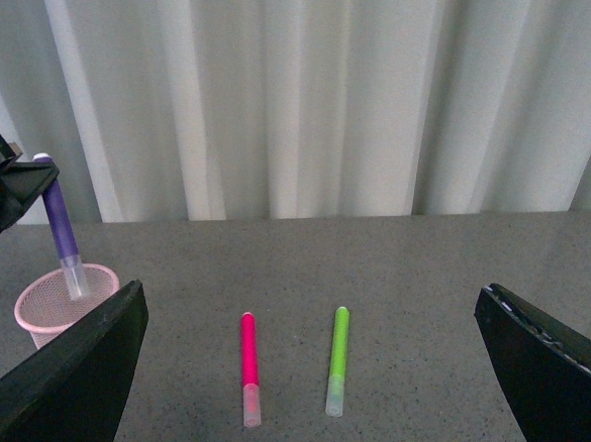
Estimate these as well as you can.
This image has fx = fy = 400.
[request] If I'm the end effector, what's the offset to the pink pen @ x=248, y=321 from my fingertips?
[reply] 1.4 inches to the left; 11.0 inches down; 10.2 inches forward.
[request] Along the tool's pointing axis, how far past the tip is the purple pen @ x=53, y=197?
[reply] About 8.6 inches.
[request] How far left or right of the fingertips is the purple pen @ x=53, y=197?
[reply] 7.6 inches to the left.
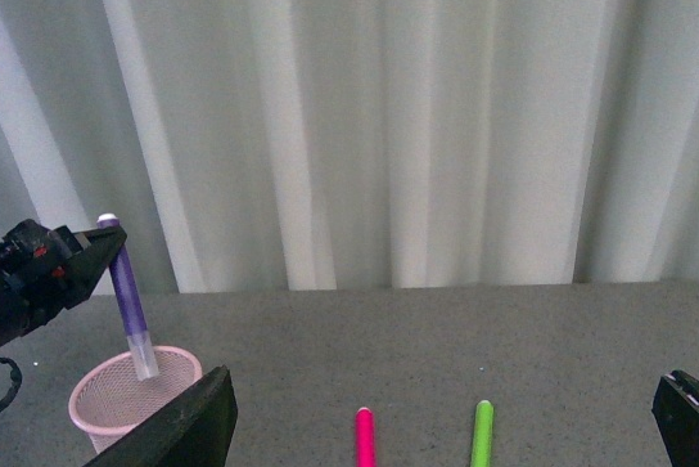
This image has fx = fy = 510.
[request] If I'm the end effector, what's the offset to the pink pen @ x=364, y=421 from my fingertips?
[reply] 1.4 inches to the left; 11.0 inches down; 10.0 inches forward.
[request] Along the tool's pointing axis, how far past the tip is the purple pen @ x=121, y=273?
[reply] About 9.5 inches.
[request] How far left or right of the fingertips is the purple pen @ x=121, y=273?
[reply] 8.1 inches to the left.
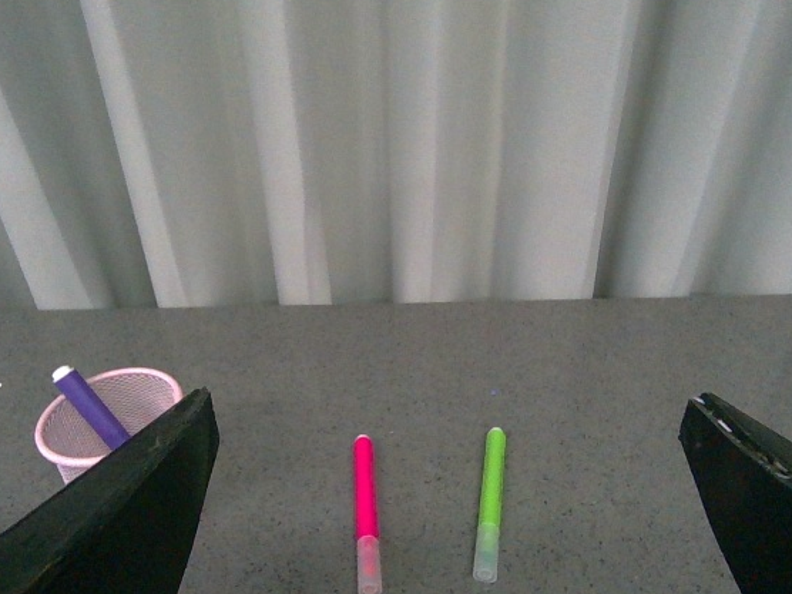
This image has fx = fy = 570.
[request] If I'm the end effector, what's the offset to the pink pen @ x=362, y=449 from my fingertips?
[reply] 1.3 inches to the left; 11.0 inches down; 10.0 inches forward.
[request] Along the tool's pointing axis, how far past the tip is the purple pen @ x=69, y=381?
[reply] About 6.8 inches.
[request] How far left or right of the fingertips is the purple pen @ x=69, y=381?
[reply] 7.6 inches to the left.
